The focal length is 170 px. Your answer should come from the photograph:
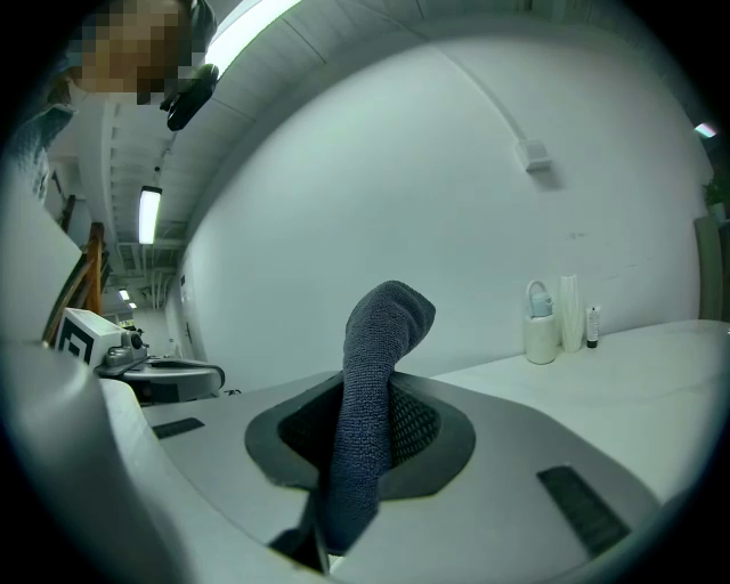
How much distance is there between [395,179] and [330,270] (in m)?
0.414

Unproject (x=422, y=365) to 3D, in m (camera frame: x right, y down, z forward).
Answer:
(0.192, 0.260, 0.531)

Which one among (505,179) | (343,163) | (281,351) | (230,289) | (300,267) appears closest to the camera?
(505,179)

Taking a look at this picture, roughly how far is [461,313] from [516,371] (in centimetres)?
22.6

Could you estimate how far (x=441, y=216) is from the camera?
0.477 m

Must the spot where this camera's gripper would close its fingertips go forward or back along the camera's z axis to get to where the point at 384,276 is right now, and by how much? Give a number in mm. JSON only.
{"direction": "forward", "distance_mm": 468}

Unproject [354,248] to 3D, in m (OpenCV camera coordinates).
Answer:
(-0.040, -0.147, 0.618)

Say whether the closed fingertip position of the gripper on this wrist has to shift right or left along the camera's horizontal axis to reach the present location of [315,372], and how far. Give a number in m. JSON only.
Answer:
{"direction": "left", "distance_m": 0.230}

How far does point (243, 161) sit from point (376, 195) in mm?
1228

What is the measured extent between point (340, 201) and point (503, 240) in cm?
57.8

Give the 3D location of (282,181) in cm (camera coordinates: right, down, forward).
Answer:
(-43.8, -56.2, 77.4)

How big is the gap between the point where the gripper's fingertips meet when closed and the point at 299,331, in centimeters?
75.3

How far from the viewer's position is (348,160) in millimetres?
599

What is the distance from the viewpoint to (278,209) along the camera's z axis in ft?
2.594

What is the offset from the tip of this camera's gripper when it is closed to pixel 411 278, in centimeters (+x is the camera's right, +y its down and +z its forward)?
(15.4, -8.2, 42.9)

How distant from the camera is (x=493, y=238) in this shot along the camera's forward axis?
0.417 metres

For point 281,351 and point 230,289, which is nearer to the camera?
point 281,351

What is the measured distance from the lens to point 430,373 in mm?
520

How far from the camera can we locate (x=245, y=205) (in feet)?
3.076

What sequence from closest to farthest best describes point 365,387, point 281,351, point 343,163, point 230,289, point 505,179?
point 365,387 < point 505,179 < point 343,163 < point 281,351 < point 230,289

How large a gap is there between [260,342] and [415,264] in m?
0.999

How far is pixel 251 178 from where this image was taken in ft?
2.978

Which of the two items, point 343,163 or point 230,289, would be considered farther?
point 230,289

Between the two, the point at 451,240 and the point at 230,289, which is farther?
the point at 230,289

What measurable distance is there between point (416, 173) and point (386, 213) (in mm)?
171

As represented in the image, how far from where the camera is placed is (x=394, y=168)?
0.526 m

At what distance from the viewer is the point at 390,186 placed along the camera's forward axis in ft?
1.766
